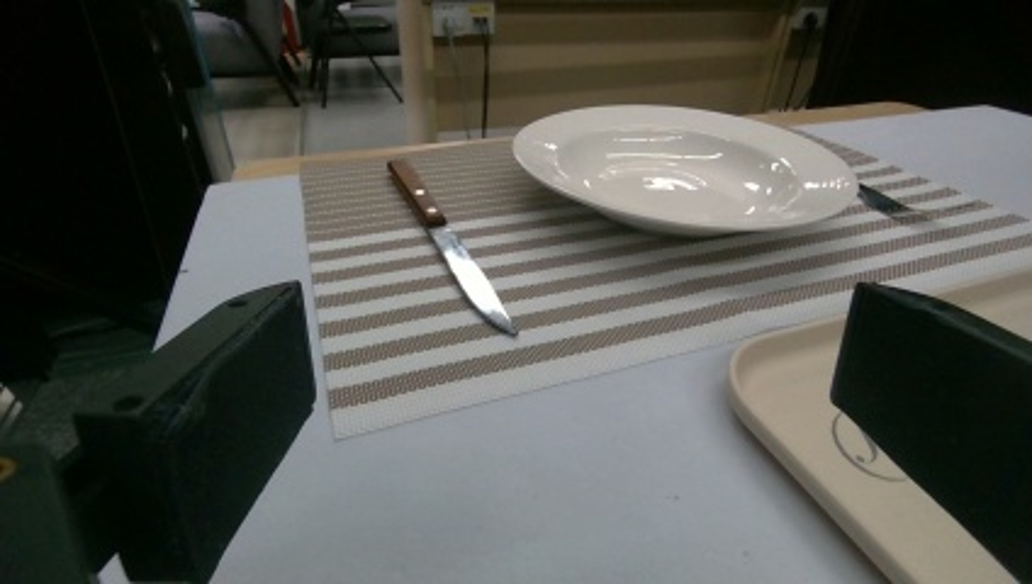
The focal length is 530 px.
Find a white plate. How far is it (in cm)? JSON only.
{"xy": [682, 171], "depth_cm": 38.9}
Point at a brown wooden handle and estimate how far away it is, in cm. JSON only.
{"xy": [407, 176], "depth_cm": 36.3}
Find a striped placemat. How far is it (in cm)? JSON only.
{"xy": [624, 298], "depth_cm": 26.6}
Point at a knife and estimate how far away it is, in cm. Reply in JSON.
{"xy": [470, 278], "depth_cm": 27.3}
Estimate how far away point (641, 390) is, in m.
0.213
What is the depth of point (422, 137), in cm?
169.4
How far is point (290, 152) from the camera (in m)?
2.413
